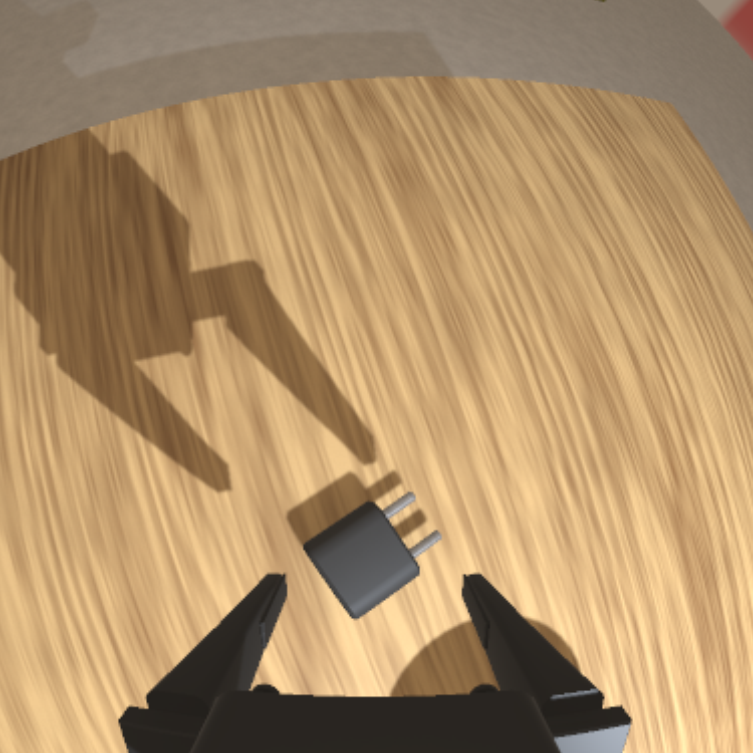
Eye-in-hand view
Operator: In the approach direction, what's the distance between the fingertips and the plug located at <366, 557>?
(A) 2.8 cm (B) 1.3 cm (C) 0.6 cm (D) 5.9 cm
Robot: (A) 2.8 cm
Operator: How far in front of the end effector tip, along its axis, is the surface at <91, 338>?
(A) 7.8 cm (B) 13.2 cm (C) 4.6 cm
Robot: (C) 4.6 cm
Operator: How far ahead, along the approach direction, is the surface at <639, 107> from the gripper fingers?
(A) 19.0 cm (B) 59.6 cm (C) 105.6 cm (D) 33.6 cm
Robot: (A) 19.0 cm
Operator: Tell me whether the hand should shift up or down, as the wrist camera sees it, to point at the surface at <91, 338>.
(A) down (B) up
Robot: (B) up
